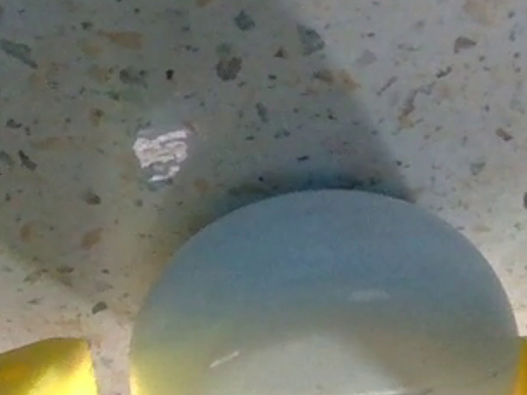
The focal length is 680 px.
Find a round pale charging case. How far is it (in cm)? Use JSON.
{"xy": [325, 345], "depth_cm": 7.0}
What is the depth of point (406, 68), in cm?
8.0
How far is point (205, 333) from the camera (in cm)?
7.2
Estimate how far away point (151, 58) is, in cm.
7.7
